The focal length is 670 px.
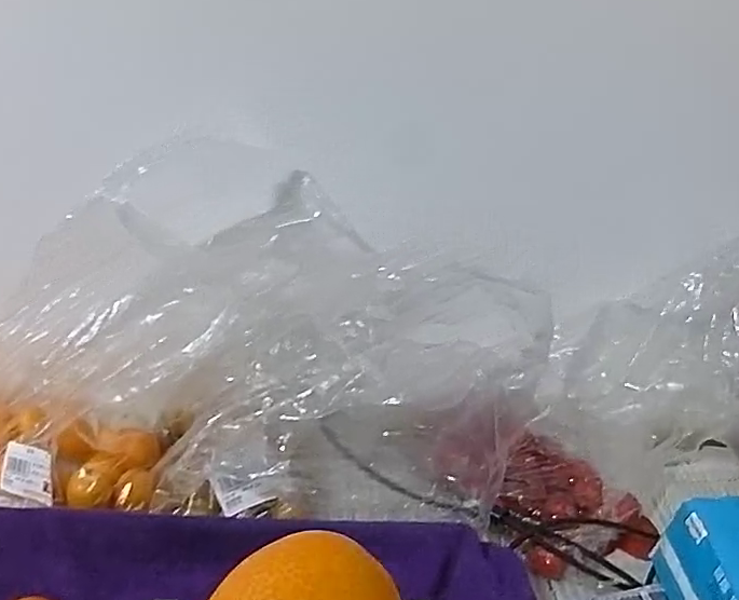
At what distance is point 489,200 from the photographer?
0.480 m

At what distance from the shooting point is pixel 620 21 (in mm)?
435

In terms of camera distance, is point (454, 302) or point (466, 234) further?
point (466, 234)

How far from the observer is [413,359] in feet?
1.072

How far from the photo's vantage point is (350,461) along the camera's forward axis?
0.393 metres

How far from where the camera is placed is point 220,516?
39.5cm

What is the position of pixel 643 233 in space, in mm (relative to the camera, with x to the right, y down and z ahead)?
(216, -60, 497)

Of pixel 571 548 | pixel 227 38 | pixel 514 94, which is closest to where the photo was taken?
pixel 571 548

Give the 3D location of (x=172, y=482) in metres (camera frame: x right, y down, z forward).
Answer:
(-0.126, 0.115, 0.401)

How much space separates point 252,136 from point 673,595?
0.398 m

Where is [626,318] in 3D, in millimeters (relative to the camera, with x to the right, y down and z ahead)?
(200, 7, 496)

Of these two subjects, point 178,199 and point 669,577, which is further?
point 178,199

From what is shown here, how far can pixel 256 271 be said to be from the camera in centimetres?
43.1

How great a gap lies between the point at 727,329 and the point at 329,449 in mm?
288

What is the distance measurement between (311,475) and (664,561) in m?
0.228

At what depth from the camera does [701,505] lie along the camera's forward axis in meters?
0.340

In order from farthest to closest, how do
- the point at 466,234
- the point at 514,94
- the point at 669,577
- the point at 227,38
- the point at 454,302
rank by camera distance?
the point at 466,234, the point at 514,94, the point at 227,38, the point at 669,577, the point at 454,302

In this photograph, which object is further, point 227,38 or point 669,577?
point 227,38

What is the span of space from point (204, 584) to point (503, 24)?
414 mm

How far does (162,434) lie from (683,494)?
0.394 metres

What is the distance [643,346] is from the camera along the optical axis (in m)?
0.456

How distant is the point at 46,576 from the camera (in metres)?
0.341

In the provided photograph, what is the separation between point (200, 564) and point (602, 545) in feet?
0.836
